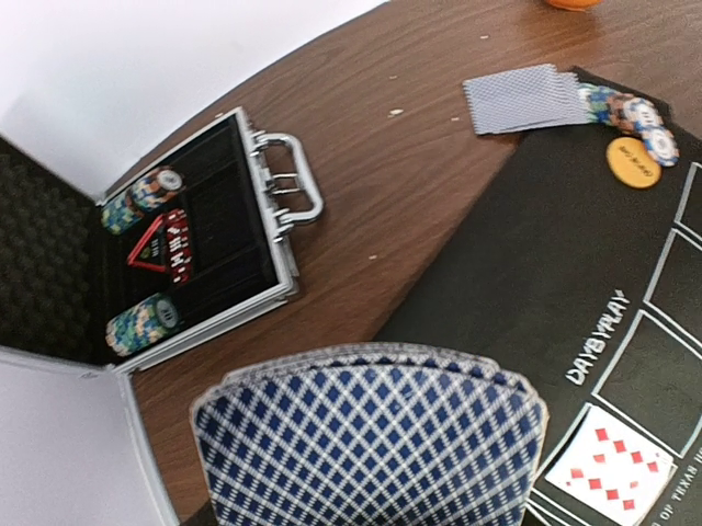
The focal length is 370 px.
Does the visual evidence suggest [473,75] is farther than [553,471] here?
Yes

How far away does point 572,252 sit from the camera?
0.774 ft

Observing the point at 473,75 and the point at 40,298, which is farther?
the point at 473,75

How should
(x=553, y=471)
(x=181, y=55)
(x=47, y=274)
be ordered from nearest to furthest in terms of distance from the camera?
(x=553, y=471) < (x=47, y=274) < (x=181, y=55)

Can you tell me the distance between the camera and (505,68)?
30.0 centimetres

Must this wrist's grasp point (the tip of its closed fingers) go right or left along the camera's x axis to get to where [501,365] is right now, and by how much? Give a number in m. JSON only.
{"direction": "right", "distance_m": 0.093}

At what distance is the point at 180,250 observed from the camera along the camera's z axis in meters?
0.32

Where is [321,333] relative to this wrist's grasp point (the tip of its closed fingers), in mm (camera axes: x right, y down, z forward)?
(-31, -7, 182)

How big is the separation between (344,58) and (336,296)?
0.864ft

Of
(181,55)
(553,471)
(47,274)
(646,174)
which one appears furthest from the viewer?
(181,55)

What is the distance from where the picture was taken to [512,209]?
0.839ft

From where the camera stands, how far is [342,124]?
1.076 ft

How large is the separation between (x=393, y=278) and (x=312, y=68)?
0.859 feet

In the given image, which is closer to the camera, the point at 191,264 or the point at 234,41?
the point at 191,264

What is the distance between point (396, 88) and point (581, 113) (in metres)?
0.17

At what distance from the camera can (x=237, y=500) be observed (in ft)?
0.20

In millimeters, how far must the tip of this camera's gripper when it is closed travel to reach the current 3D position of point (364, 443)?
42

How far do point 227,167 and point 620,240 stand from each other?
34.3cm

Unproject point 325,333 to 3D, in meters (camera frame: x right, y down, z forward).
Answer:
(-0.028, 0.045, 0.275)

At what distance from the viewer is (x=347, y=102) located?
13.21 inches

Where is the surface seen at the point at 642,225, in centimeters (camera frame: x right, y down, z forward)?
(21.5, -3.7, 22.5)

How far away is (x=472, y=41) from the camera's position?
32.0 cm

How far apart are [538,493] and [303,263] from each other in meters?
0.25

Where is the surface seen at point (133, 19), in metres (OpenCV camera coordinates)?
(-0.238, -0.265, 0.270)

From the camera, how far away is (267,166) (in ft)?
1.10

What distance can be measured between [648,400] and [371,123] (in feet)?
1.06

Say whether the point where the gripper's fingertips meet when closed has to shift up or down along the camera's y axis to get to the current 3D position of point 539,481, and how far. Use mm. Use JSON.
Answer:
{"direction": "down", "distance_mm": 88}
